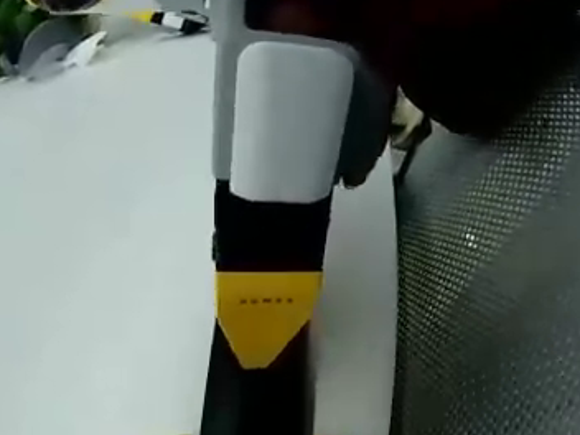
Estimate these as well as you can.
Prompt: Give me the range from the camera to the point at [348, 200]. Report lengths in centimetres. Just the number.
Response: 21.2

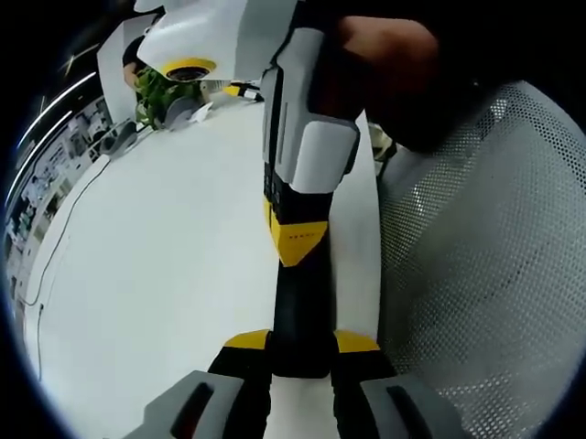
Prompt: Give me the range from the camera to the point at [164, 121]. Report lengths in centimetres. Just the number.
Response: 38.4

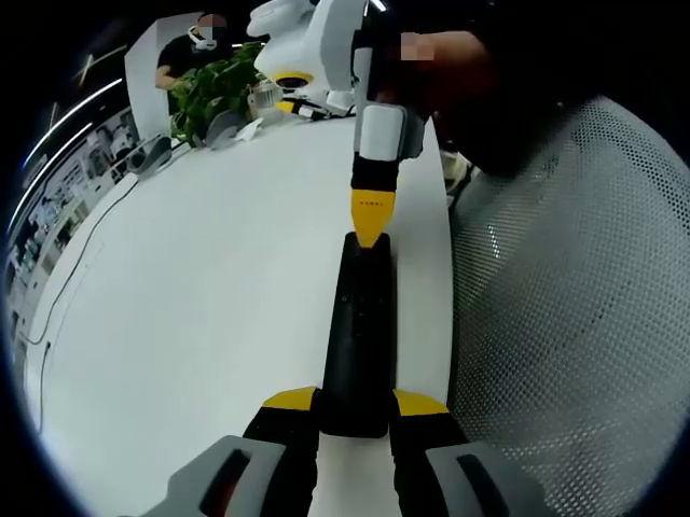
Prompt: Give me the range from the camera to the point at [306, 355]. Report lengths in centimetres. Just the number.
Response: 13.6

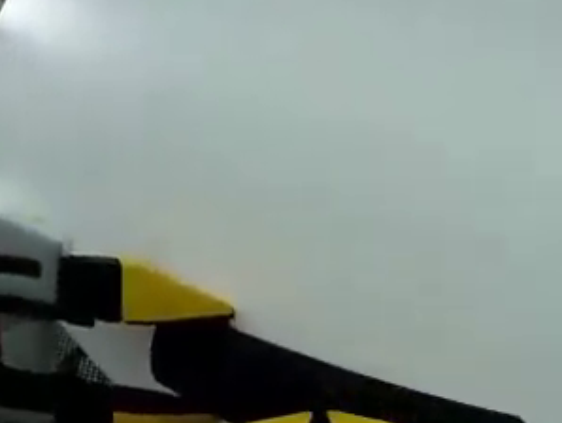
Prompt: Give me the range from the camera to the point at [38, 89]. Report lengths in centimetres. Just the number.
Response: 32.2

